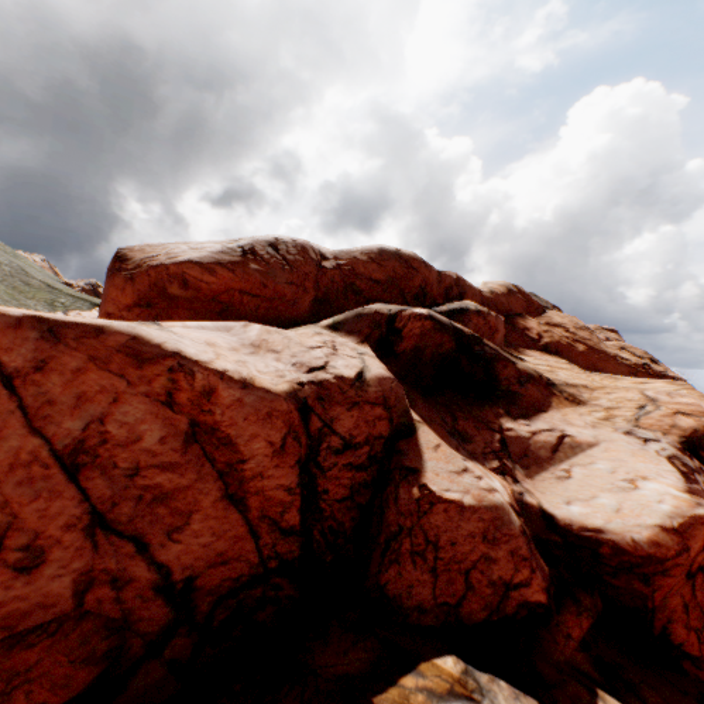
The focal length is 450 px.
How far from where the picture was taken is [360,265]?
87.6 feet

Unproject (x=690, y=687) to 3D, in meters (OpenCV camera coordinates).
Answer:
(10.34, 10.29, 13.68)

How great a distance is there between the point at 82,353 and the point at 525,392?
722 inches

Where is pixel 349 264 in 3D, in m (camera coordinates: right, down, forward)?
(-0.20, -5.04, 26.77)

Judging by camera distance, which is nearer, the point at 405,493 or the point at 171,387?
the point at 171,387

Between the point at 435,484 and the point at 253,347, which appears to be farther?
the point at 253,347

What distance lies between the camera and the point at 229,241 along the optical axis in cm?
2571

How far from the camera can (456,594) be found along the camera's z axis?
1294 cm

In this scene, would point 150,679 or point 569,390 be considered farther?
point 569,390

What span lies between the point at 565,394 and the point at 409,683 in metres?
15.9

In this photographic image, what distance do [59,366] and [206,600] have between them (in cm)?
813

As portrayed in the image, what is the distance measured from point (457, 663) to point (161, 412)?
34.7ft

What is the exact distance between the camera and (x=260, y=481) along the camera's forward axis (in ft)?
45.8

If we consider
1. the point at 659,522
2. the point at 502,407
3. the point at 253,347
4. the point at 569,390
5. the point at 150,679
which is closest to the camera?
the point at 150,679

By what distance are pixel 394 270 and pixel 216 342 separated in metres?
13.7

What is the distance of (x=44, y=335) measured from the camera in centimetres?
1206

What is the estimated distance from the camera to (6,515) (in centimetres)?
1033

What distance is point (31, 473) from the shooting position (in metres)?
10.8

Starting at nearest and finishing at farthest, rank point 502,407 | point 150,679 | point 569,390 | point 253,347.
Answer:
point 150,679, point 253,347, point 502,407, point 569,390

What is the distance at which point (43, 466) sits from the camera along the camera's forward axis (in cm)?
1101

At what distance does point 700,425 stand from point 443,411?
10.7 metres

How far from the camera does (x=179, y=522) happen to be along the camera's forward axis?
42.2ft

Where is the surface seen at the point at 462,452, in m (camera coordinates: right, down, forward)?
(4.01, 3.70, 16.52)
